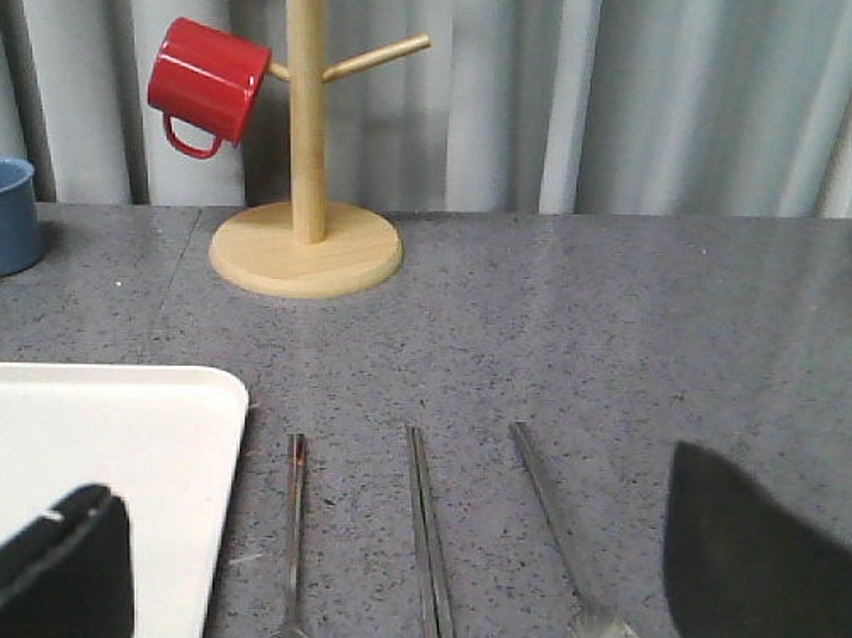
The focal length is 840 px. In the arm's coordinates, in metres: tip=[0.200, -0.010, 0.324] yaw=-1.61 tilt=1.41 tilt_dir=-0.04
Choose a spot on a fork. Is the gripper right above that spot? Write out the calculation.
Fork: pixel (293, 603)
Where the gripper would land: below the image
Offset right in the image ≈ -0.049 m
Offset up in the image ≈ 0.172 m
Image right, in the arm's axes = (cos(yaw), sin(yaw)) = (cos(-1.61), sin(-1.61)) = (-0.039, -0.999)
Image up, in the arm's axes = (-sin(yaw), cos(yaw)) = (0.999, -0.039)
Move = offset right × image right + offset up × image up = -0.049 × (-0.039, -0.999) + 0.172 × (0.999, -0.039) = (0.174, 0.042) m
Target = tip + move = (0.200, -0.010) + (0.174, 0.042) = (0.374, 0.032) m
Distance to move = √(0.174² + 0.042²) = 0.179 m
Lined up (within 0.02 m)? 0.179 ≥ 0.02, so no
